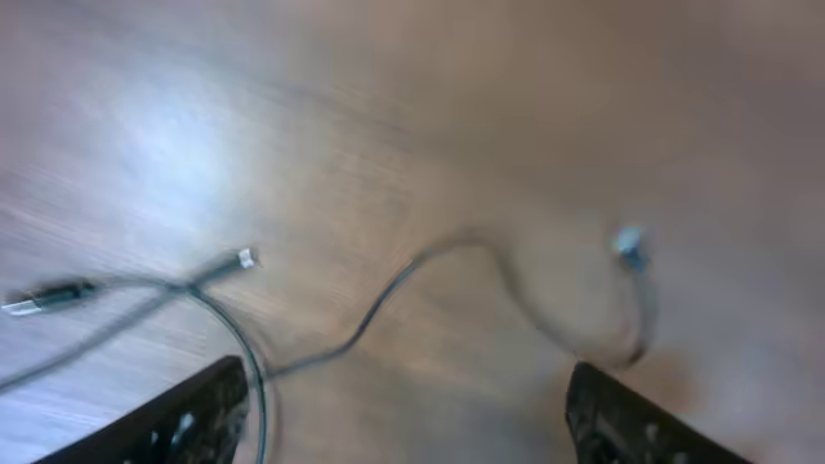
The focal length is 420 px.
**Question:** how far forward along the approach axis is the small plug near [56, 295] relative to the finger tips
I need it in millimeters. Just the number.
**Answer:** 112

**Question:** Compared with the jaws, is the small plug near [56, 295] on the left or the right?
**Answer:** left

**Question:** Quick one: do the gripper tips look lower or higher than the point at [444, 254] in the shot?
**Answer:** lower

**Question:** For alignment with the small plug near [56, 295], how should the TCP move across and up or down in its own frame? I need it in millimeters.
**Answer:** left by 191 and down by 55

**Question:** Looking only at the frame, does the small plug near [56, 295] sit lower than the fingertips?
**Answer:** no

